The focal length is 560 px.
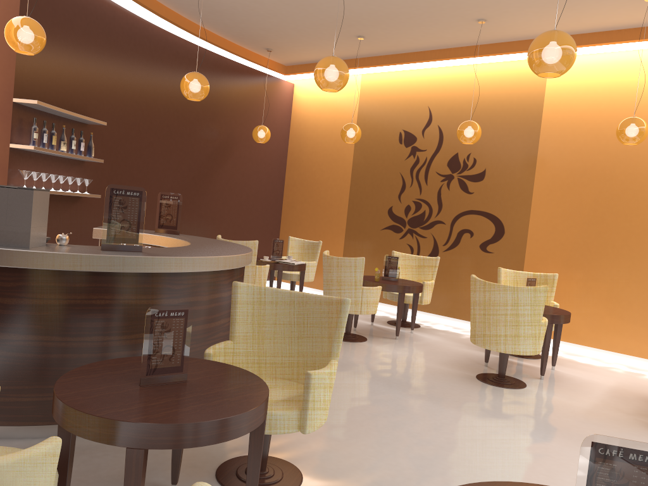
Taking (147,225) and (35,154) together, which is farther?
(147,225)

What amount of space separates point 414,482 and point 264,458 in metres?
0.87

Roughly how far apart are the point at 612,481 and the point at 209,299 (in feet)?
9.77

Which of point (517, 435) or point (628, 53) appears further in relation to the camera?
point (628, 53)

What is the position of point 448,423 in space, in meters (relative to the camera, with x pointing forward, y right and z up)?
(4.21, 0.93, -1.35)

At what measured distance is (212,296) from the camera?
3.93 meters

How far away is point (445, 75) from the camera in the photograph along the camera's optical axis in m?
8.56

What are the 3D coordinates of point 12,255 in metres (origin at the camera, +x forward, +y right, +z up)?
(3.07, -1.70, -0.07)

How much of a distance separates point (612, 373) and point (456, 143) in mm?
3853

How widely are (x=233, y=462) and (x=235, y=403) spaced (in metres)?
1.14

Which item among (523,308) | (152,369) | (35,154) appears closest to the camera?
(152,369)

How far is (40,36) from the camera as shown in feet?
14.6

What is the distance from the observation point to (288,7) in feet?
23.3

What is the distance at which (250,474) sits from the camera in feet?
7.84

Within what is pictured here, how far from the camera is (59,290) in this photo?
3.20 m

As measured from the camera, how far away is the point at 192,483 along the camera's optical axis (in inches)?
115

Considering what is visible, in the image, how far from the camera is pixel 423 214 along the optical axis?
8743 mm

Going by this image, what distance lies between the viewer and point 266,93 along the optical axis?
32.5 ft

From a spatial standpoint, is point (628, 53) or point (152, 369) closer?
point (152, 369)

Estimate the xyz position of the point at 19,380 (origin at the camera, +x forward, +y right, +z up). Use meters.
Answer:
(3.17, -1.72, -0.78)

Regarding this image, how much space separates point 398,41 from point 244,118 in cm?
298

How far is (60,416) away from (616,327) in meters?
6.82

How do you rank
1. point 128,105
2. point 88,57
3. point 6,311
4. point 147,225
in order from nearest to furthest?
point 6,311 → point 88,57 → point 128,105 → point 147,225
